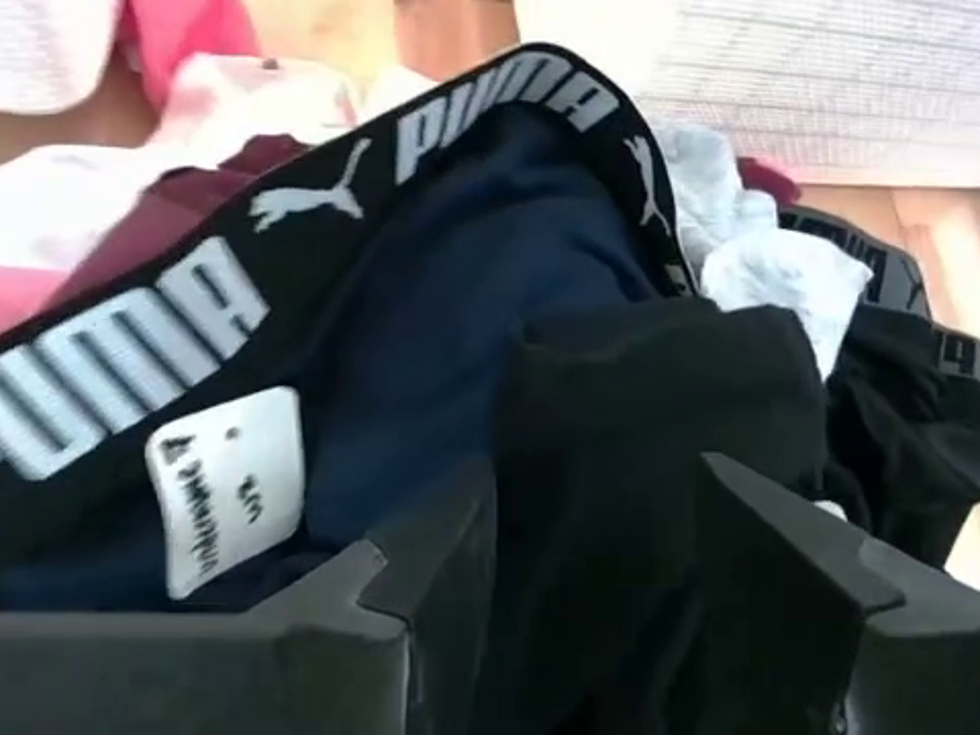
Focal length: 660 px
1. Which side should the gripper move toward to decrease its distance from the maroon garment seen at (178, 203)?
left
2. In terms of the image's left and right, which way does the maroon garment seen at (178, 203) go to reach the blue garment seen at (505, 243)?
right
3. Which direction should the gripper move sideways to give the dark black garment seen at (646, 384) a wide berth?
left
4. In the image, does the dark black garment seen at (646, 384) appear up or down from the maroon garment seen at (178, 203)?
down
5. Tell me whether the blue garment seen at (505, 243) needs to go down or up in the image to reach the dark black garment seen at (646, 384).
down
